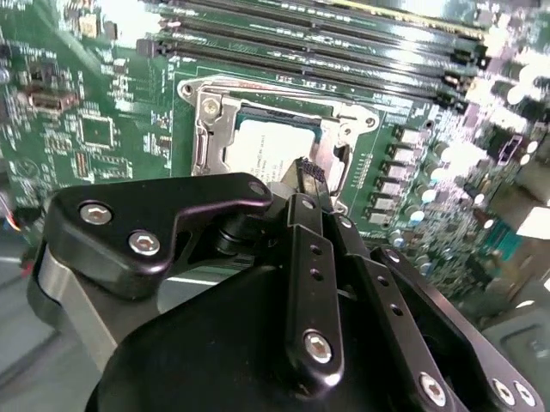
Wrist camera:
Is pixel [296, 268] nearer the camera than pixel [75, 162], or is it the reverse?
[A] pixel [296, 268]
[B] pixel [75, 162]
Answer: [A] pixel [296, 268]
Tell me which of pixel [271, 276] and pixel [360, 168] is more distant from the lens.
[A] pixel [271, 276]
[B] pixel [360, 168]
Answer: [B] pixel [360, 168]
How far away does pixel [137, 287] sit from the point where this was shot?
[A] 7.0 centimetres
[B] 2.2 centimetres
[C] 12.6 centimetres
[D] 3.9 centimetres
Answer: [A] 7.0 centimetres
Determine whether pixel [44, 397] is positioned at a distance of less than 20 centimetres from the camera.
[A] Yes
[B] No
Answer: [A] Yes
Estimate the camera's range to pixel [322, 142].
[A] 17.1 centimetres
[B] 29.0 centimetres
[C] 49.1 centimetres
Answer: [A] 17.1 centimetres
